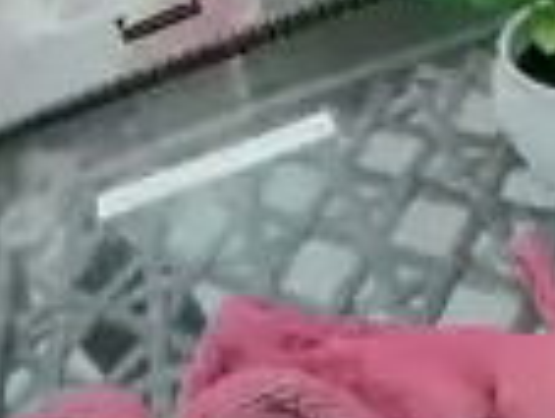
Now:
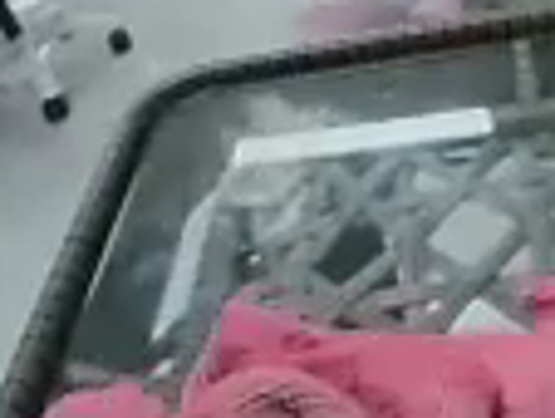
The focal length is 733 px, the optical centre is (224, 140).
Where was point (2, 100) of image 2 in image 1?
out of view
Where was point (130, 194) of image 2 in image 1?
out of view
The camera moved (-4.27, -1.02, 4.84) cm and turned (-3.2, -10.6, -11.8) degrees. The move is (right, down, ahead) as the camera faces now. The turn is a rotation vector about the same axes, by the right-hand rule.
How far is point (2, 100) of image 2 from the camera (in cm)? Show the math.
Match in image 1: out of view, so can't triangulate
Depth ≈ 189.5 cm
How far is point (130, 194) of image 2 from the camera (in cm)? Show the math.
Match in image 1: out of view, so can't triangulate
Depth ≈ 28.6 cm
